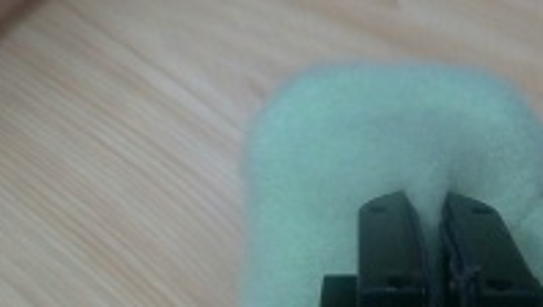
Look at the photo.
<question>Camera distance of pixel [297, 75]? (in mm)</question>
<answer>211 millimetres from the camera.</answer>
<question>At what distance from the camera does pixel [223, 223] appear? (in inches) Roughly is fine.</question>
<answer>It's about 7 inches away.</answer>
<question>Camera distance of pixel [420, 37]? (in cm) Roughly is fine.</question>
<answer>Close to 21 centimetres.</answer>
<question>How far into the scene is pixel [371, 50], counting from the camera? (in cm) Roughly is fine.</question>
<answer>Depth: 21 centimetres.</answer>
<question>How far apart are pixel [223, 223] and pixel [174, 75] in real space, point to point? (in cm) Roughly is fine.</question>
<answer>Around 6 centimetres.</answer>
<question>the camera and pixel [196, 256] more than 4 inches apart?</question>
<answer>yep</answer>
